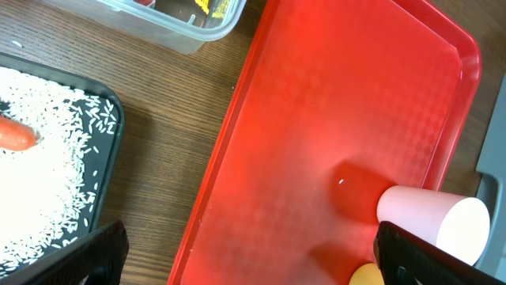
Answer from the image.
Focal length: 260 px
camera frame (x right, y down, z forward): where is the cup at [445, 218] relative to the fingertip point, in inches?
(7.0, 1.4, 5.5)
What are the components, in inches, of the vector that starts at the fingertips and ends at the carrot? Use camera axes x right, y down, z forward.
(-6.4, -1.4, 3.2)
